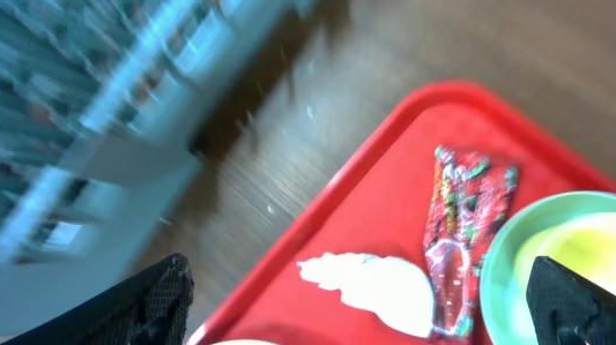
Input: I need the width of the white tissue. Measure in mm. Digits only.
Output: 38
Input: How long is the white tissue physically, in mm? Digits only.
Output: 87
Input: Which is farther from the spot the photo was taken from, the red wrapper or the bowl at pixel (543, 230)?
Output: red wrapper
